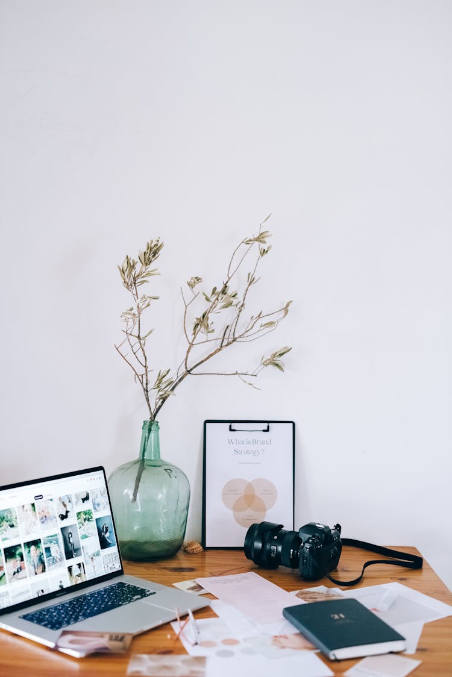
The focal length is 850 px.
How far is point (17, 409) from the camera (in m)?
2.077
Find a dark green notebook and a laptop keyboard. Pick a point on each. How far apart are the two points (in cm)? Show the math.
Dark green notebook: at (343, 628), depth: about 151.2 cm
Laptop keyboard: at (87, 606), depth: about 160.8 cm
Offset across the image: about 47.2 cm
Depth offset = 160.8 - 151.2 = 9.6 cm
Distance = sqrt(offset across the image^2 + depth offset^2) = sqrt(47.2^2 + 9.6^2) = 48.2 cm
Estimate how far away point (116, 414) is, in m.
2.069
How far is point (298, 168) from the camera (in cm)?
207.2
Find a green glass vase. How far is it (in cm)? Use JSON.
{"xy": [149, 502], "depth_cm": 188.1}
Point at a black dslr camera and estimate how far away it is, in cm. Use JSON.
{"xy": [295, 547], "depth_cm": 179.7}
